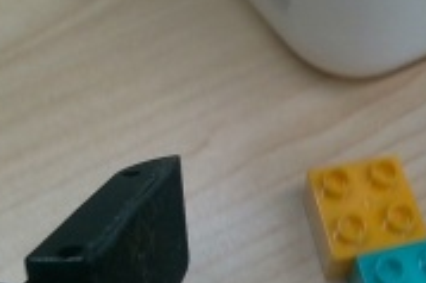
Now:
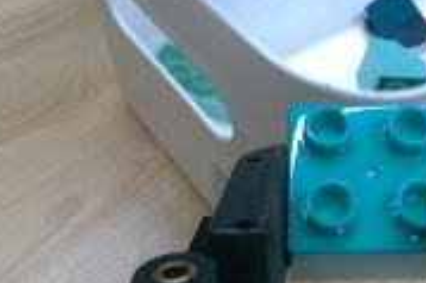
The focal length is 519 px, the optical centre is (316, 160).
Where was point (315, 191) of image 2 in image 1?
moved
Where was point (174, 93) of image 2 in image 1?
out of view
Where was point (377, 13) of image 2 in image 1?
out of view
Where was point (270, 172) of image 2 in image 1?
on the gripper
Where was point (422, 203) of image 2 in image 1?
moved
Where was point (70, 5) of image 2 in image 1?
out of view
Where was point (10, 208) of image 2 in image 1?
out of view
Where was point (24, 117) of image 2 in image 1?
out of view
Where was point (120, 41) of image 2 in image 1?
out of view
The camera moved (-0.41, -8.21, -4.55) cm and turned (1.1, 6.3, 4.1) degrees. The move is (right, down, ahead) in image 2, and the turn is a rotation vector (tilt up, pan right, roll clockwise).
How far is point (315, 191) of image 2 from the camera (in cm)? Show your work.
Match in image 1: it moved, so can't triangulate
Depth by eye: about 9.5 cm
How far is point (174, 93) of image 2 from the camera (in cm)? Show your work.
Match in image 1: out of view, so can't triangulate
Depth by eye: about 20.3 cm
